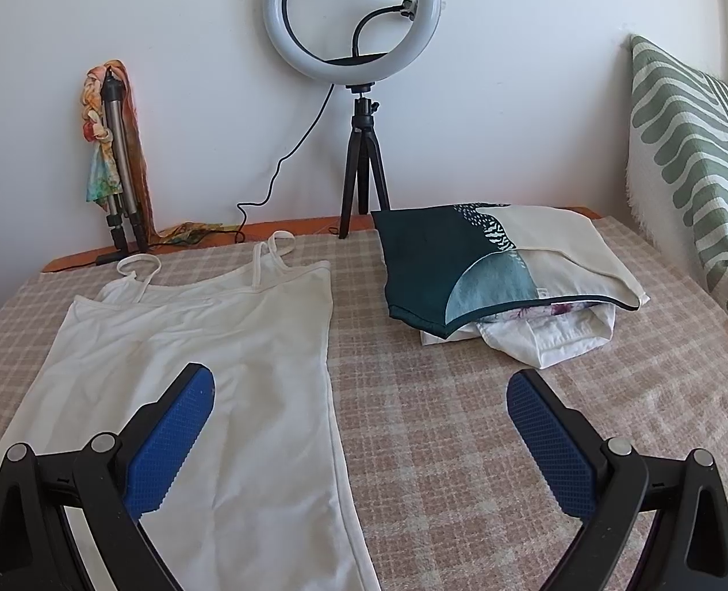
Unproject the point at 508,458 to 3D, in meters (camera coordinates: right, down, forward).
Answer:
(0.102, 0.117, 0.218)

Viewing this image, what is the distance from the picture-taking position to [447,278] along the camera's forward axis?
0.999 ft

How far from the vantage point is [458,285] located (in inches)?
11.92

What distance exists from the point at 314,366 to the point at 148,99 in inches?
19.90

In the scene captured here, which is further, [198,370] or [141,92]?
[141,92]

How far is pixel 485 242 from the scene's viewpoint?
0.350m

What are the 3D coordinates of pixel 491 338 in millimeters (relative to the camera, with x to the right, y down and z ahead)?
(111, 38, 293)

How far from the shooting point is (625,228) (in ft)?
1.773

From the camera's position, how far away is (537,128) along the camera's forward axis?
1.791ft

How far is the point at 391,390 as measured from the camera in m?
0.280

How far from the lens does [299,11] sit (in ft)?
1.294

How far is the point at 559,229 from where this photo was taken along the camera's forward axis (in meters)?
0.376

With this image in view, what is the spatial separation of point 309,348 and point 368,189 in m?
0.341

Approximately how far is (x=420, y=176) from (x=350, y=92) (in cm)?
18.7

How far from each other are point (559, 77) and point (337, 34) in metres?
0.408

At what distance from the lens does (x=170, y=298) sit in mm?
398

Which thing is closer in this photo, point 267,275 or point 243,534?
point 243,534

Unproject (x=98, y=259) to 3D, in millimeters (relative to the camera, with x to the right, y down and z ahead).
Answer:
(-475, -56, 501)

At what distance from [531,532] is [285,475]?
166mm

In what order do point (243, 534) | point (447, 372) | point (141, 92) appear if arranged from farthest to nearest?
point (141, 92), point (447, 372), point (243, 534)

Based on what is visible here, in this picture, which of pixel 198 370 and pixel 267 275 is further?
pixel 267 275

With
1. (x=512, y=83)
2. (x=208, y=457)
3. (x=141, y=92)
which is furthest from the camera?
(x=512, y=83)

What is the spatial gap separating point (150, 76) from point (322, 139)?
317mm
